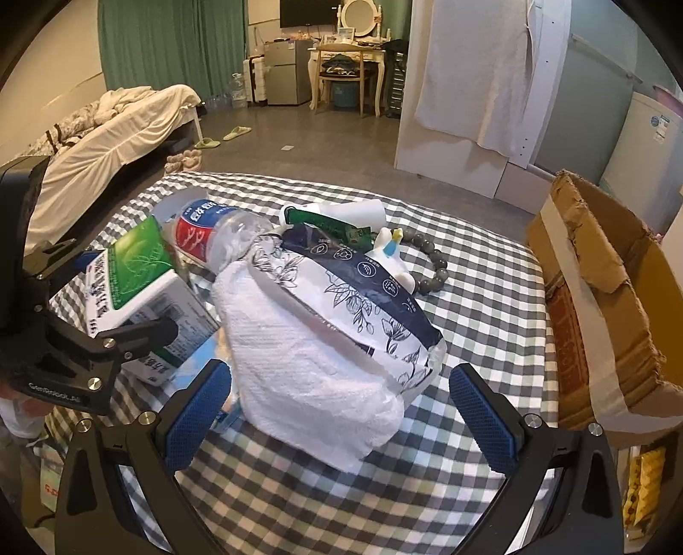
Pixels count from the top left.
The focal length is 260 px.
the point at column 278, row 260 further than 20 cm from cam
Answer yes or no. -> No.
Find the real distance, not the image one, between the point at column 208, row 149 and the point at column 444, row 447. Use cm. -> ~223.2 cm
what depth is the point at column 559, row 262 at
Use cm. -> 19.7 cm from the camera.
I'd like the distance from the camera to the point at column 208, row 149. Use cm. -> I'd say 167.4 cm.
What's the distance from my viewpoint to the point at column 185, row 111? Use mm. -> Looks like 1448 mm.
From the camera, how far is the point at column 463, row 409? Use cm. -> Roughly 8.8 cm from the viewpoint.
